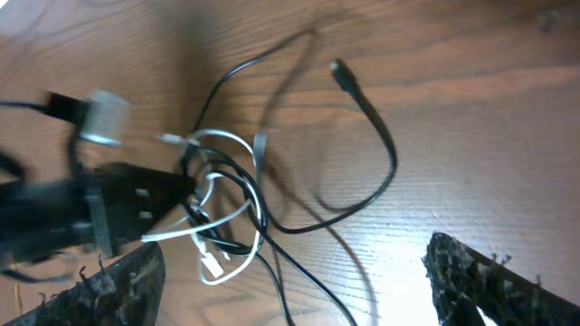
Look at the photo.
**Question:** Pixel <11, 133> is how far from pixel <149, 142>?
(a) 0.53 m
(b) 0.76 m
**Answer:** (a) 0.53 m

**Question:** In this picture, how far from the camera is pixel <327, 227>?
(a) 0.59 m
(b) 1.23 m
(c) 2.58 m
(d) 0.28 m
**Answer:** (d) 0.28 m

**Question:** Along the viewing direction, how far away is pixel <11, 133>?
(a) 0.40 m
(b) 0.69 m
**Answer:** (b) 0.69 m

**Question:** Any idea how far pixel <134, 265> is from pixel <431, 153>?
(a) 0.21 m
(b) 0.44 m
**Answer:** (a) 0.21 m

**Question:** Now find how far pixel <275, 165> is from pixel <417, 67>.
(a) 0.25 m
(b) 0.16 m
**Answer:** (b) 0.16 m

**Question:** Checking: how far is pixel <134, 265> from my camera right now?
(a) 0.15 m
(b) 0.04 m
(c) 0.08 m
(d) 0.02 m
**Answer:** (c) 0.08 m

